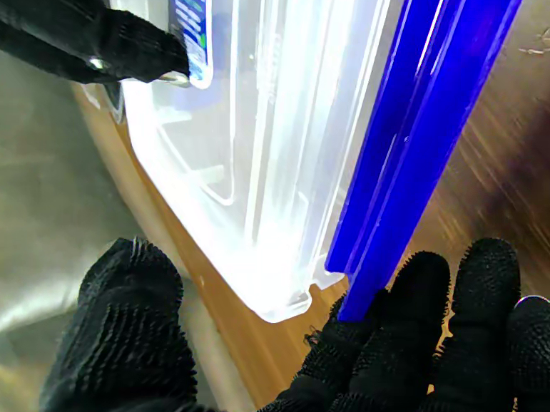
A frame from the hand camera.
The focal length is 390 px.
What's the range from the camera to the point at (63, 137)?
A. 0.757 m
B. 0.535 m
B. 0.535 m
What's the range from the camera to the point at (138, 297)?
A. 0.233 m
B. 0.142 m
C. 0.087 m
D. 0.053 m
C. 0.087 m
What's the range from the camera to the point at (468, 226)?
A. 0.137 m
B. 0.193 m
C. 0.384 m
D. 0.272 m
A. 0.137 m
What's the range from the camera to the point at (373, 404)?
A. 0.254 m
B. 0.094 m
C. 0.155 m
B. 0.094 m
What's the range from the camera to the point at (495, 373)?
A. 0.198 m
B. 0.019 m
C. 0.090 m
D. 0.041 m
C. 0.090 m
